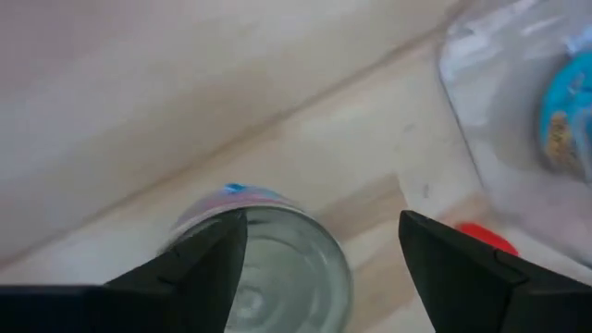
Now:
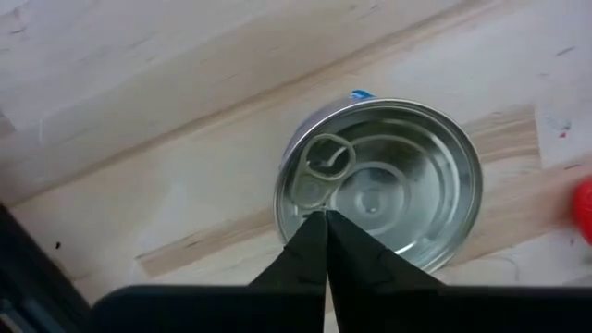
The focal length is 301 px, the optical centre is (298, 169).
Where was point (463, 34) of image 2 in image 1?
[322, 121]
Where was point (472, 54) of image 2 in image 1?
[333, 136]
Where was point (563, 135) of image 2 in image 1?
[426, 196]
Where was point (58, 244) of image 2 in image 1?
out of view
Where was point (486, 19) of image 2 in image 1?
[339, 108]
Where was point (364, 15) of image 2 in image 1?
[228, 111]
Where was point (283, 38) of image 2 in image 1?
[150, 138]
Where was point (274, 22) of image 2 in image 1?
[138, 124]
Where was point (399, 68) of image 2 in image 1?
[269, 155]
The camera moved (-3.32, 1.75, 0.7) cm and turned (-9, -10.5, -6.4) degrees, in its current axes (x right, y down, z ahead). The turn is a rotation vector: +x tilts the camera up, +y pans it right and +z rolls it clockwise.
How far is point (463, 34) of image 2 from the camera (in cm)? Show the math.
Match in image 1: (322, 121)
Lens distortion: small
Without the rotation = (322, 121) rotated by (9, 10.5, 6.4) degrees = (390, 75)
Disparity in x = 390 - 463 = -73 px
Pixels from centre = 390 - 298 = 92 px
Depth = (focal length * move right - pixels from centre * move ahead) / disparity = (301 * (-3.32) - 92 * 0.7) / (-73) = (-999.32 - 64.4) / (-73) = -1063.72 / (-73) = 14.6 cm
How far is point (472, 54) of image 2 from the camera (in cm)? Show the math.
Match in image 1: (333, 136)
Lens distortion: small
Without the rotation = (333, 136) rotated by (9, 10.5, 6.4) degrees = (399, 92)
Disparity in x = 399 - 472 = -73 px
Pixels from centre = 399 - 298 = 101 px
Depth = (focal length * move right - pixels from centre * move ahead) / disparity = (301 * (-3.32) - 101 * 0.7) / (-73) = (-999.32 - 70.7) / (-73) = -1070.02 / (-73) = 14.7 cm
